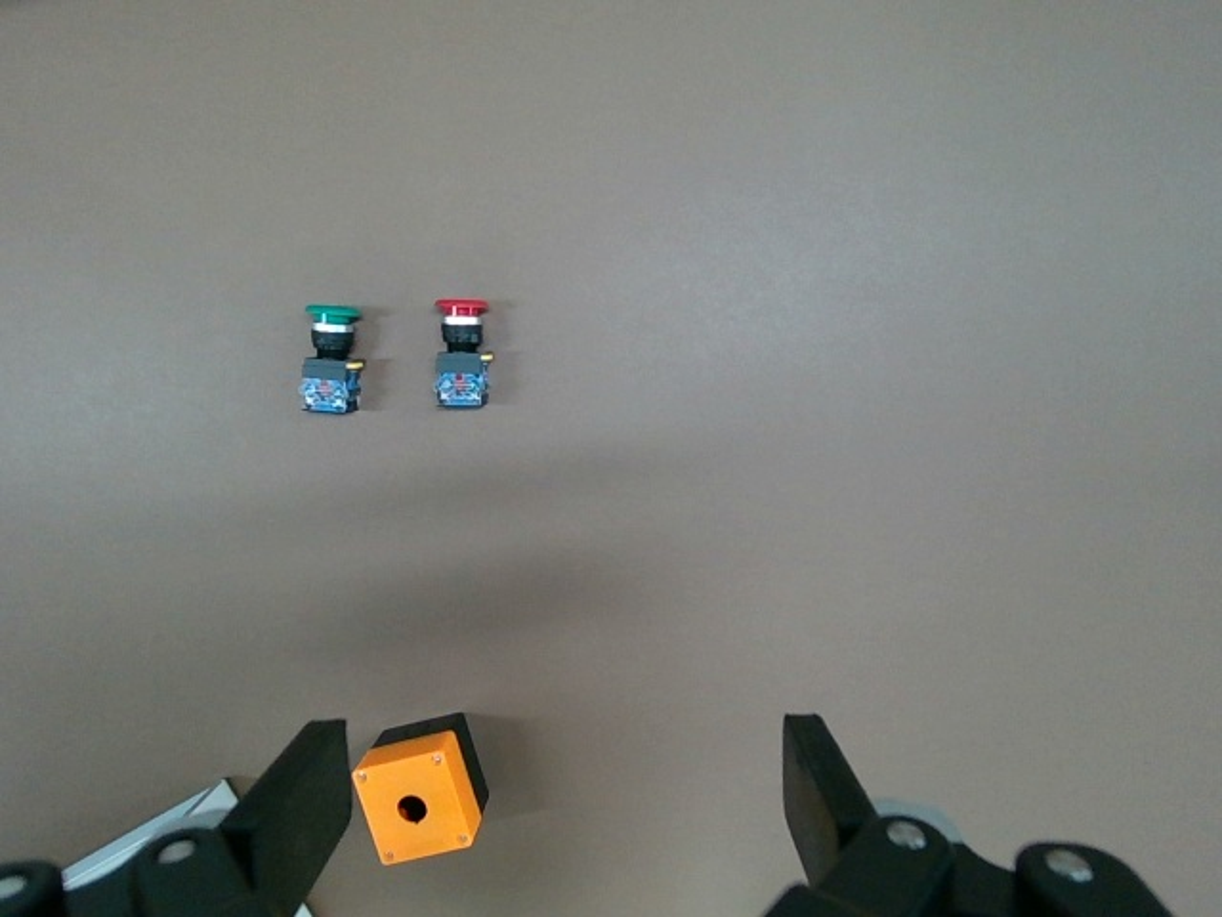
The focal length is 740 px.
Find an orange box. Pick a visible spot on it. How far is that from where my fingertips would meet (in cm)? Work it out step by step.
Where the fingertips would meet: pixel (566, 730), depth ≈ 16.4 cm
Orange box: pixel (415, 788), depth ≈ 54.1 cm
Ahead = object depth - fingertip depth = 54.1 - 16.4 = 37.7 cm
Right of the fingertips ≈ -13.7 cm
Down from the fingertips ≈ 18.1 cm
Straight-line distance = √(ahead² + right² + down²) = √(37.7² + (-13.7)² + 18.1²) = 44.0 cm
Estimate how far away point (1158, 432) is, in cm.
53.9
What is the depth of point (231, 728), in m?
0.610
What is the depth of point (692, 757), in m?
0.593
